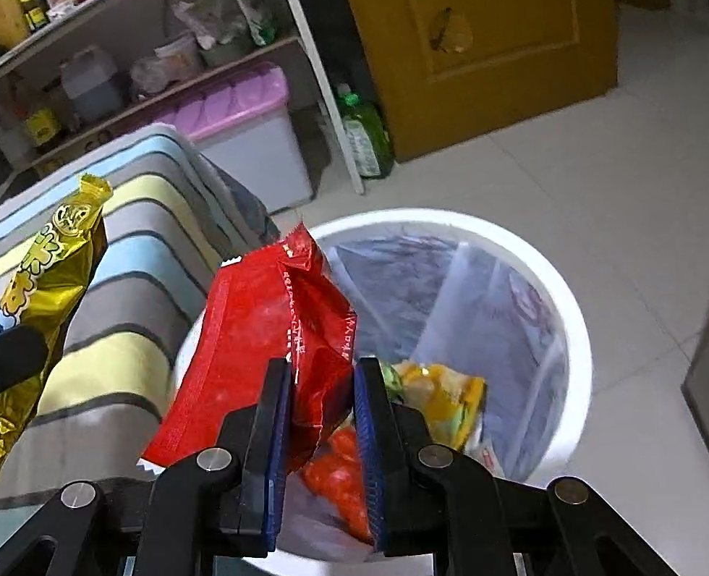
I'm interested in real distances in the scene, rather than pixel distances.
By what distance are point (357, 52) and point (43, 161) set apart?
102.9 cm

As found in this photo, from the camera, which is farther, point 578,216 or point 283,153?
point 283,153

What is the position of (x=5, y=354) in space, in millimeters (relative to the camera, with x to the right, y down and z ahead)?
(-115, 24, 114)

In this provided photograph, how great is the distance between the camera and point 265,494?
2.87 inches

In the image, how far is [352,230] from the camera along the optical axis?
31.8cm

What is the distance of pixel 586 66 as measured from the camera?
1.114m

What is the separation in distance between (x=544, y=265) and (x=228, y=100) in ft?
3.271

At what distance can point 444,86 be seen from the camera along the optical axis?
106.5 centimetres

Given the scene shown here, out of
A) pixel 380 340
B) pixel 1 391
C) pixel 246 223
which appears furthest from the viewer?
pixel 246 223

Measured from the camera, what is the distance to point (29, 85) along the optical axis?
3.187ft

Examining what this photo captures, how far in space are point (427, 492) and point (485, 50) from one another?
1195 millimetres

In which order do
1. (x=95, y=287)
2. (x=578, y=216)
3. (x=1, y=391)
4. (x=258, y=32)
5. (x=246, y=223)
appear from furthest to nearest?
1. (x=258, y=32)
2. (x=578, y=216)
3. (x=246, y=223)
4. (x=95, y=287)
5. (x=1, y=391)

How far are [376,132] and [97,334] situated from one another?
97.6 cm

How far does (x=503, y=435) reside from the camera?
0.325m

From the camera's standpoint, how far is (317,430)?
0.377ft

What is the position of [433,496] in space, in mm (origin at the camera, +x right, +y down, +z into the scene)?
(15, 39, 76)

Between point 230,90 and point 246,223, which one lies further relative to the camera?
point 230,90

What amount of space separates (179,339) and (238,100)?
0.887 meters

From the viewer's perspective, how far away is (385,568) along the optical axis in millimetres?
159

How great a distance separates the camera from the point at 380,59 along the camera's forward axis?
3.219 ft

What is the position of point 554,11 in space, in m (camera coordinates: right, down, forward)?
(0.578, -0.753, 0.976)

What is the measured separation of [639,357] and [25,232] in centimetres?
91.3

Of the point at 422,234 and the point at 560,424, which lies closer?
the point at 560,424
